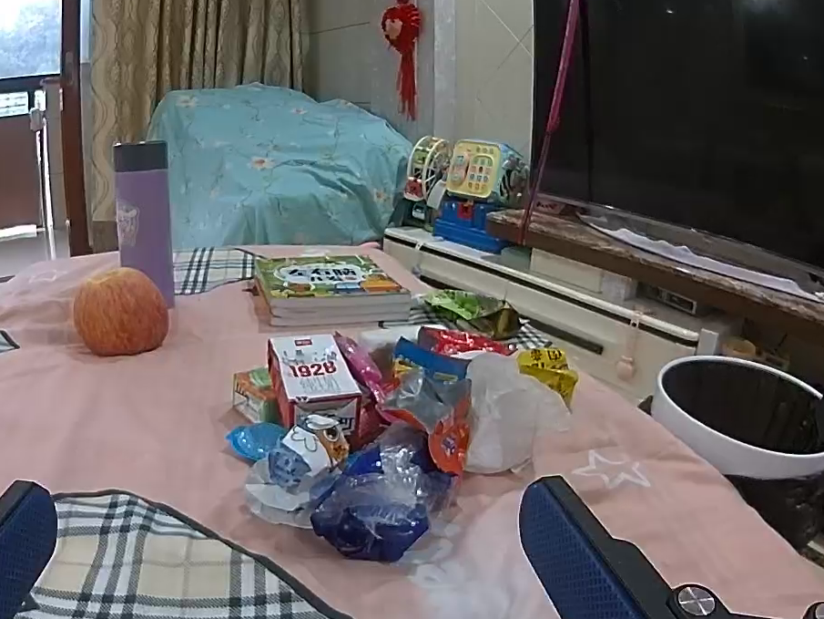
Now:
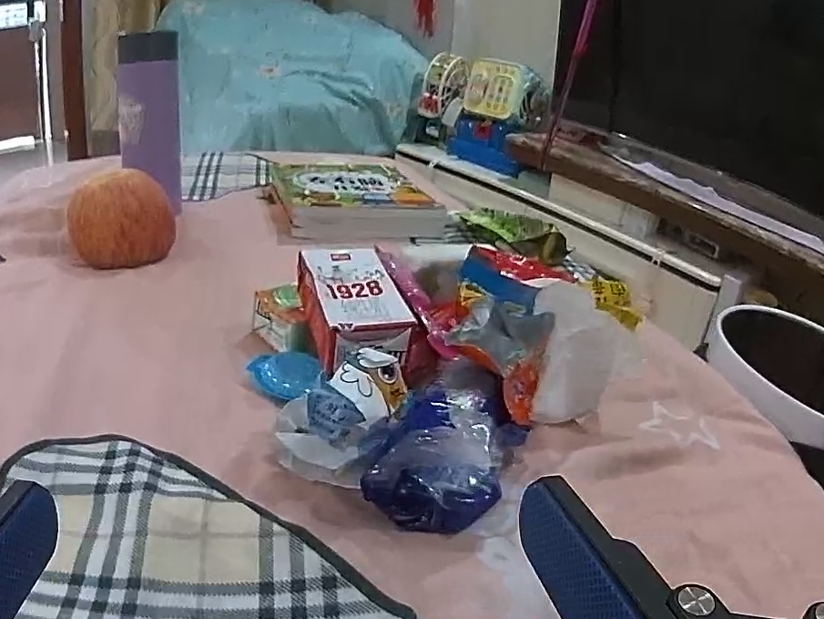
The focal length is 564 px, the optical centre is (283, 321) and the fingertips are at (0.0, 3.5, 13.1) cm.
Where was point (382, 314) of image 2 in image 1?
[333, 388]
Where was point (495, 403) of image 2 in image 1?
[423, 455]
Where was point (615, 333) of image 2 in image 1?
[541, 393]
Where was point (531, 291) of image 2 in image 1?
[461, 363]
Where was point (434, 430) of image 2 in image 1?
[367, 476]
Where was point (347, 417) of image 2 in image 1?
[297, 468]
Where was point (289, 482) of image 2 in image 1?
[258, 526]
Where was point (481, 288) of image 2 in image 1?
[412, 363]
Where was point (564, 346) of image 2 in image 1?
[492, 408]
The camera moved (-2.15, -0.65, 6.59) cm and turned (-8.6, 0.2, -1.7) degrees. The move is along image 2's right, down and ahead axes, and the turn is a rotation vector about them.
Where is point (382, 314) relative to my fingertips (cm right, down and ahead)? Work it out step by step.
Match in image 1: (333, 388)
Lens distortion: small
Without the rotation = (333, 388) rotated by (8.6, -0.2, 1.7) degrees = (330, 304)
Shift in x = 330 - 382 = -52 px
Pixels from centre = 330 - 283 = 47 px
Depth = (focal length * move right - pixels from centre * move ahead) / shift = (564 * (-2.15) - 47 * 6.59) / (-52) = (-1212.6 - 309.73) / (-52) = -1522.33 / (-52) = 29.3 cm
Right of the camera = (x - centre x) * depth / focal length = (382 - 283) * 29.3 / 564 = 5.1 cm
Down from the camera = (y - centre y) * depth / focal length = (314 - 321) * 29.3 / 564 = -0.4 cm
Offset = (right, down, depth) - fingertips = (5.1, -0.4, 29.3) - (0.0, 3.5, 13.1) = (5.1, -3.9, 16.2) cm
Would closing now pinch that exact spot? no
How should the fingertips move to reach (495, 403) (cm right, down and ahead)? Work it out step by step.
Match in image 1: (423, 455)
Lens distortion: too large to triangulate
Depth ~ 24.3 cm
Right of the camera ~ 9.7 cm
Down from the camera ~ 3.8 cm
Offset = (right, down, depth) - fingertips = (9.7, 3.8, 24.3) - (0.0, 3.5, 13.1) = (9.7, 0.3, 11.2) cm
Would closing now pinch that exact spot? no
